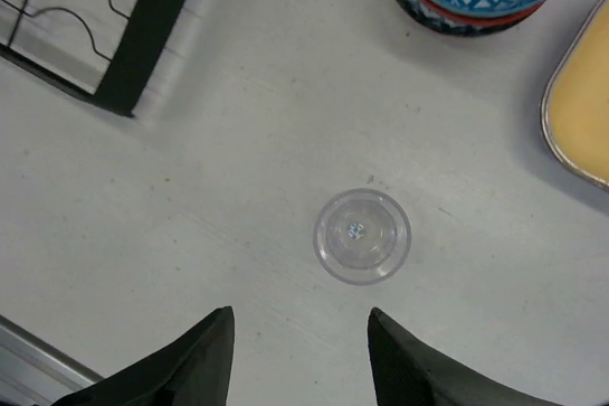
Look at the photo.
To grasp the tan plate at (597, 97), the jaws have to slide right.
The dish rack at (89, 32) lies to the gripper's left.
